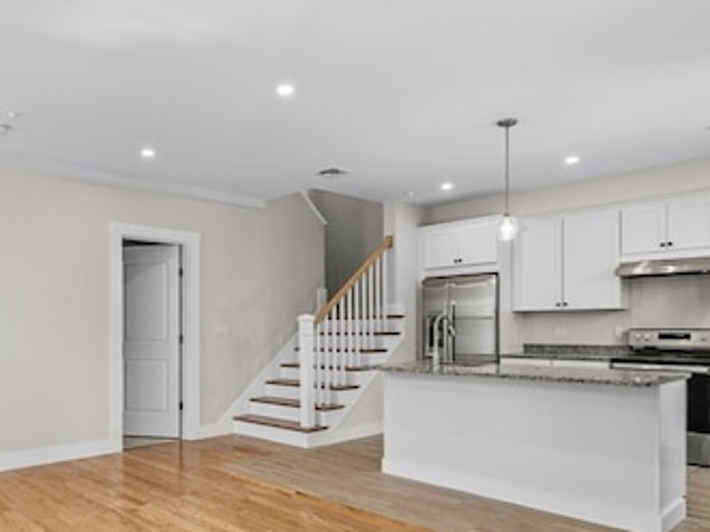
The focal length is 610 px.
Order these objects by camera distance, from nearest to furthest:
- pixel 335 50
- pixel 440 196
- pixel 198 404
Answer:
pixel 335 50 < pixel 198 404 < pixel 440 196

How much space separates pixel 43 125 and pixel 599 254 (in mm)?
5053

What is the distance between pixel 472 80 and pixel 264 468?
3.19 metres

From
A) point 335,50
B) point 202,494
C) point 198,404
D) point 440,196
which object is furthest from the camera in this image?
point 440,196

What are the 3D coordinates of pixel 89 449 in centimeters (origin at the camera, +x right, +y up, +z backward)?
(-239, -164, -503)

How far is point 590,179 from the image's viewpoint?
6.52 metres

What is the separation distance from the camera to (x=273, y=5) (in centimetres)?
288

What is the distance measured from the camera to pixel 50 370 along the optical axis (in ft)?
16.0

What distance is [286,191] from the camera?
6561 millimetres

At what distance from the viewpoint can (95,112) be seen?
3952 millimetres

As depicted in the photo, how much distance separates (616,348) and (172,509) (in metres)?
4.57

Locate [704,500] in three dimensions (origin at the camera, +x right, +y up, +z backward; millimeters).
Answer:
(2257, -1575, -4309)

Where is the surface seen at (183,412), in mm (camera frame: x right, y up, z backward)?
(-1785, -1519, -5979)

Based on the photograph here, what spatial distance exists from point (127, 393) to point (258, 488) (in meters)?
2.60

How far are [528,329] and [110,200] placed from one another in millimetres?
4491

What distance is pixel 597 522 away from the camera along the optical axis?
370 cm

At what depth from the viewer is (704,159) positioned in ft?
19.5

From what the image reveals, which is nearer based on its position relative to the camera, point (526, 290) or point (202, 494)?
point (202, 494)

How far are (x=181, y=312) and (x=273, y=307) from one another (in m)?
1.26

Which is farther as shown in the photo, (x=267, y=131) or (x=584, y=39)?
(x=267, y=131)

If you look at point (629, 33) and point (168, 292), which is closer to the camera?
point (629, 33)

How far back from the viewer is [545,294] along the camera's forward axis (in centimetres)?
661

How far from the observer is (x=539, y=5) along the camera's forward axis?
310cm
